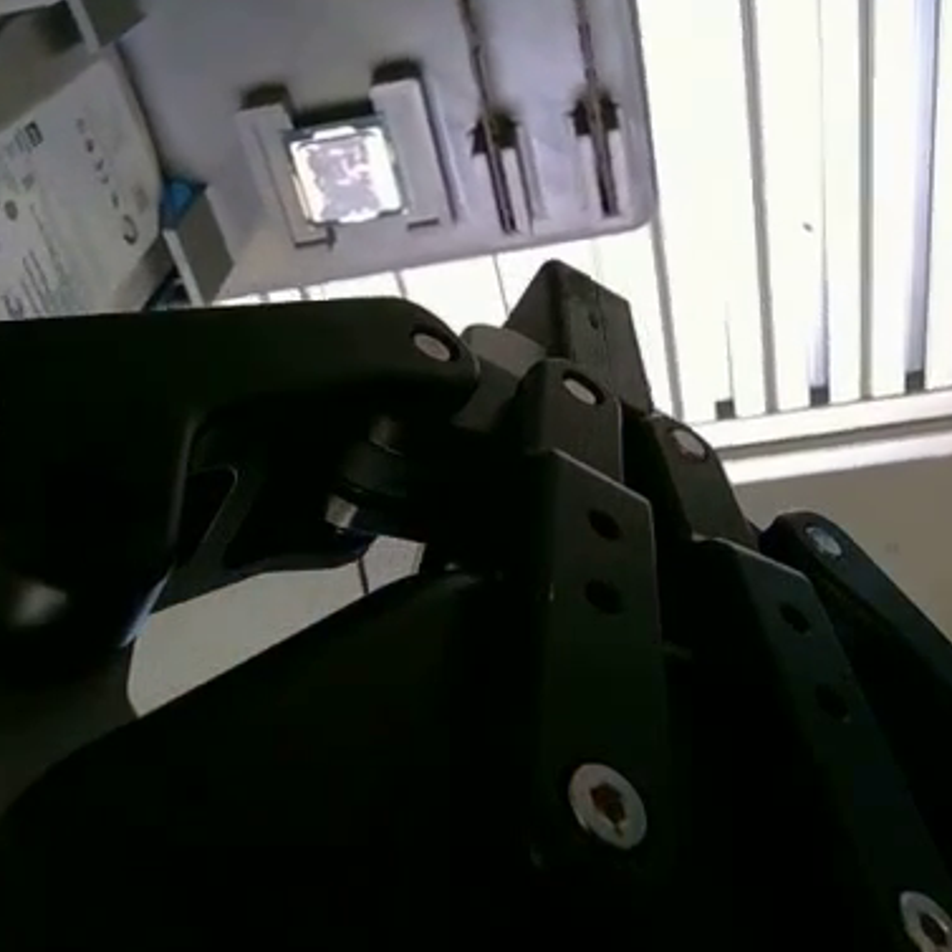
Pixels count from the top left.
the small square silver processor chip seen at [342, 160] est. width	4 cm.
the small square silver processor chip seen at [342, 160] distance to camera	35 cm.
